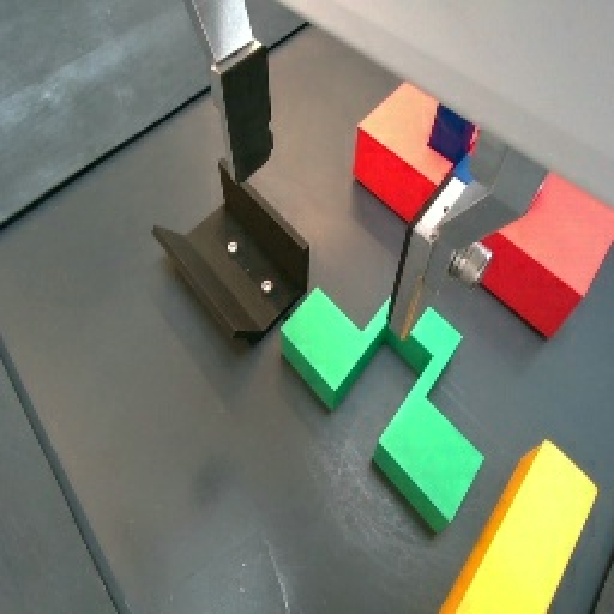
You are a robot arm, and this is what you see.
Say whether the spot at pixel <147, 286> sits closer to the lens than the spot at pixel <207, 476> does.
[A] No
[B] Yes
A
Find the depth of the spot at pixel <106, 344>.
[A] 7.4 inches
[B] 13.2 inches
B
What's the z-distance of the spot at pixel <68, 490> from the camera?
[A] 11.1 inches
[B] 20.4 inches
A
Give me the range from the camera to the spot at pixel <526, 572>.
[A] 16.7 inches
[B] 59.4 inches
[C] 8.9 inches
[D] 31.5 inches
C
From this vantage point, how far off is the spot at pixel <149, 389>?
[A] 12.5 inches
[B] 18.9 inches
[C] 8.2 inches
A
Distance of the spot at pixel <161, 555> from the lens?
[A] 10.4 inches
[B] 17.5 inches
A
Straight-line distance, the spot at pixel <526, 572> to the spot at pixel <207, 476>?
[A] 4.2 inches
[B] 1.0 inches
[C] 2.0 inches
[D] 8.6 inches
D
